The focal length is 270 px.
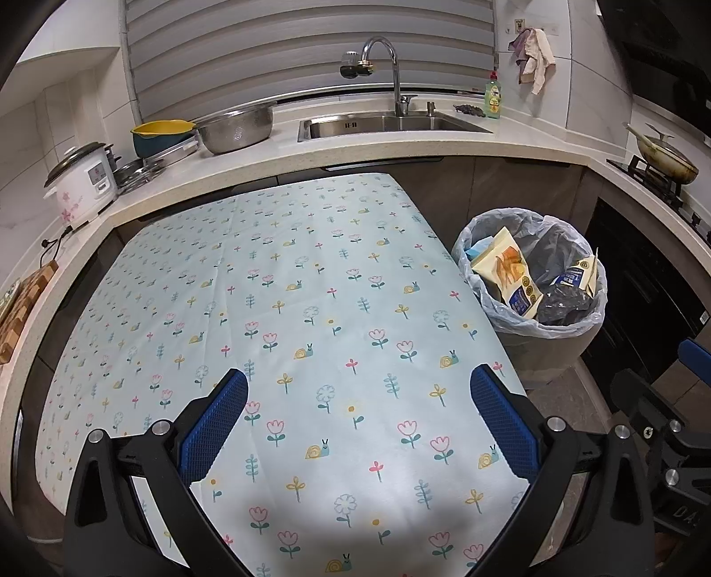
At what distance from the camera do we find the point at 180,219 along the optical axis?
545 millimetres

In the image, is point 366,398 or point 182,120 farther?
point 182,120

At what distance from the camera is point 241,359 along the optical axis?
0.25m

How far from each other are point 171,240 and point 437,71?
122.6 centimetres

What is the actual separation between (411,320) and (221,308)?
0.742 feet

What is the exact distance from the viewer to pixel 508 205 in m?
0.73

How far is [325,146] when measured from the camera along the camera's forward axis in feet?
1.84

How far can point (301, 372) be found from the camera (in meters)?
0.24

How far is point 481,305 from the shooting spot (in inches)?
11.63

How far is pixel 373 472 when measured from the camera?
0.558 ft

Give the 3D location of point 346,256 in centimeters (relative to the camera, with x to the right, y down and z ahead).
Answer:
(-1.2, -4.3, 35.9)

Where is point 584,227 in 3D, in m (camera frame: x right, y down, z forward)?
(0.858, -0.228, 0.741)

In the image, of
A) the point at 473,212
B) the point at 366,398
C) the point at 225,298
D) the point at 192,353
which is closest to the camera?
the point at 366,398

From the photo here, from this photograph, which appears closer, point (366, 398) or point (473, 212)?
point (366, 398)

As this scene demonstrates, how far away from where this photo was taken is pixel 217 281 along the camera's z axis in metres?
0.35

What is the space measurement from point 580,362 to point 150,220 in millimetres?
1607

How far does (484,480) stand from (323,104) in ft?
3.92

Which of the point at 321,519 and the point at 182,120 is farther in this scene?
the point at 182,120

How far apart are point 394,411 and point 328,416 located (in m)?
0.05

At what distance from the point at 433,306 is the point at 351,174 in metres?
0.43

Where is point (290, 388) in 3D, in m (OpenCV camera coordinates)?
(-0.058, 0.089, 0.229)

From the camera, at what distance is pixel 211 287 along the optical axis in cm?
34.2

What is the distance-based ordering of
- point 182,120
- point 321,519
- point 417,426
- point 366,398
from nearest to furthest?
1. point 321,519
2. point 417,426
3. point 366,398
4. point 182,120
